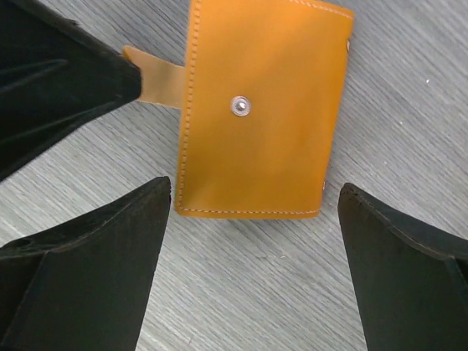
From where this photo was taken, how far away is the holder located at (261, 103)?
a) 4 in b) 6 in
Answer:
b) 6 in
